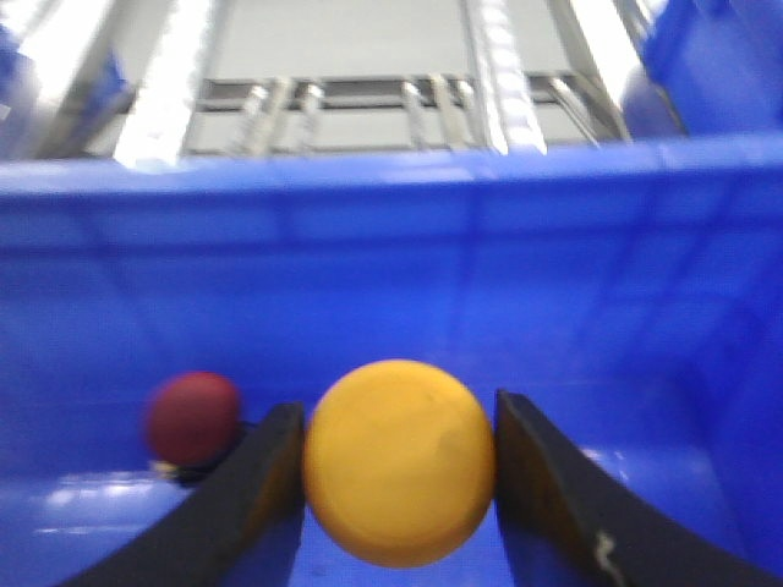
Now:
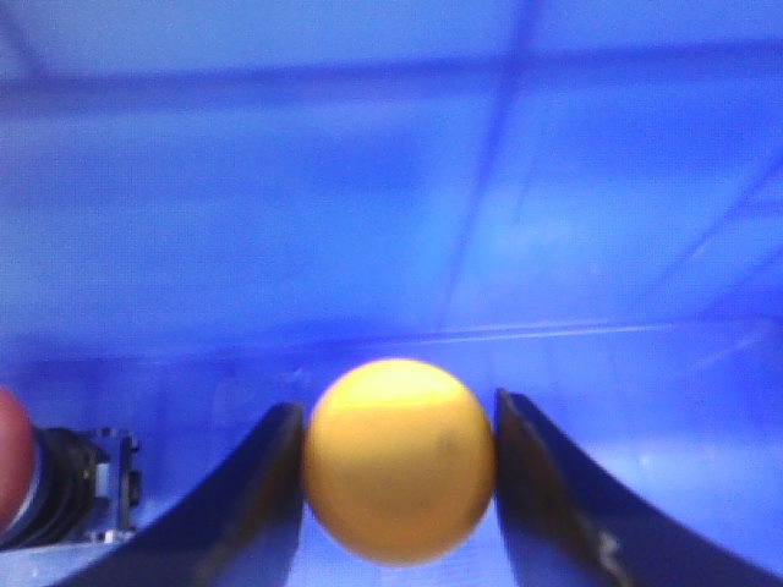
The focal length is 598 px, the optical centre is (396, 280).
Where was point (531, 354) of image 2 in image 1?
hidden
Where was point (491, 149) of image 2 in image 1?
[469, 266]
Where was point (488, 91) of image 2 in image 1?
[465, 242]
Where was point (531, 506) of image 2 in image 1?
on the gripper
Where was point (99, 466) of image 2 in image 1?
hidden
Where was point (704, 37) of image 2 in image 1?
[550, 224]
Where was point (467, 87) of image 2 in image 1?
[456, 241]
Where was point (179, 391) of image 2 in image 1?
hidden
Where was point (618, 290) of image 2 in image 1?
[555, 350]
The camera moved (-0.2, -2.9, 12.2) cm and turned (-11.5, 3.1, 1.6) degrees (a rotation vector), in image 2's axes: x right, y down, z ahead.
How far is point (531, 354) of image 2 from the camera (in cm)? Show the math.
Match in image 1: hidden, so can't triangulate
Estimated depth ≈ 19.7 cm
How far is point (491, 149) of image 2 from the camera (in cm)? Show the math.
Match in image 1: (469, 266)
Lens distortion: small
With the camera's turn undone = (469, 266) rotated by (11.5, -3.1, -1.6) degrees = (436, 142)
Disparity in x = 436 − 491 = -55 px
Pixels from centre = 436 − 396 = 40 px
Depth = (focal length × move right − pixels from centre × move ahead) / disparity = (598 × (-0.2) − 40 × 12.2) / (-55) = (-119.6 − 488) / (-55) = -607.6 / (-55) = 11.0 cm
